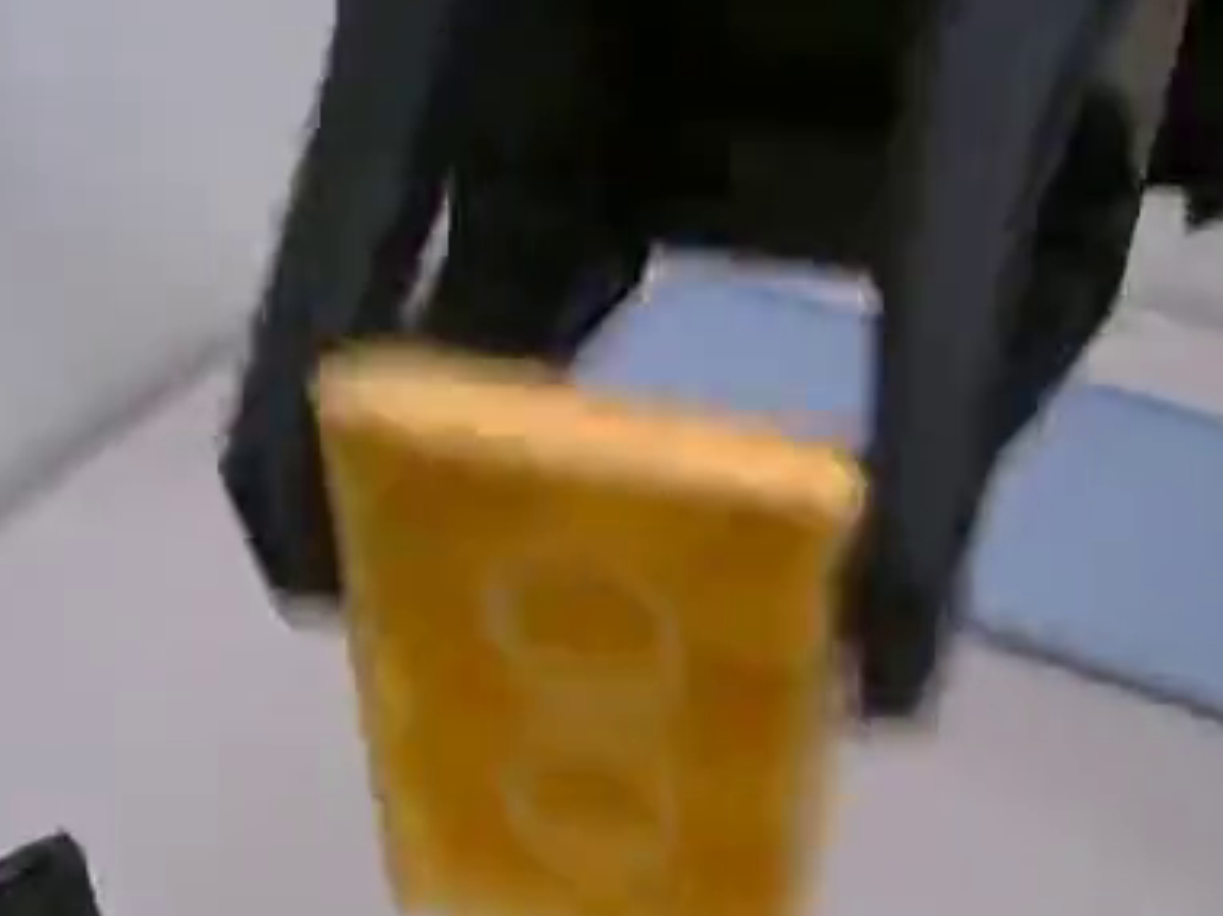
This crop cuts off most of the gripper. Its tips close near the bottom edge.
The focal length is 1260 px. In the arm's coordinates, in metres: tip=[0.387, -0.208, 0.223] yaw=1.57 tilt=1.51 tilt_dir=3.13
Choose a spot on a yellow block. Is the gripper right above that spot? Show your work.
Yellow block: pixel (587, 677)
Where the gripper would land: (712, 901)
Gap right in the image: about -0.011 m
Gap up in the image: about -0.005 m, after correcting for the viewing angle (in raw pixels, the point is above the landing spot)
Image right, in the arm's axes = (cos(yaw), sin(yaw)) = (cos(1.57), sin(1.57)) = (0.001, 1.000)
Image up, in the arm's axes = (-sin(yaw), cos(yaw)) = (-1.000, 0.001)
Move = gap right * image right + gap up * image up = -0.011 * (0.001, 1.000) + (-0.005) * (-1.000, 0.001) = (0.005, -0.011) m
Target = tip + move = (0.387, -0.208) + (0.005, -0.011) = (0.392, -0.219) m
Length of the move = sqrt(0.005^2 + (-0.011)^2) = 0.012 m
Lined up (within 0.02 m)? 0.012 < 0.02, so yes
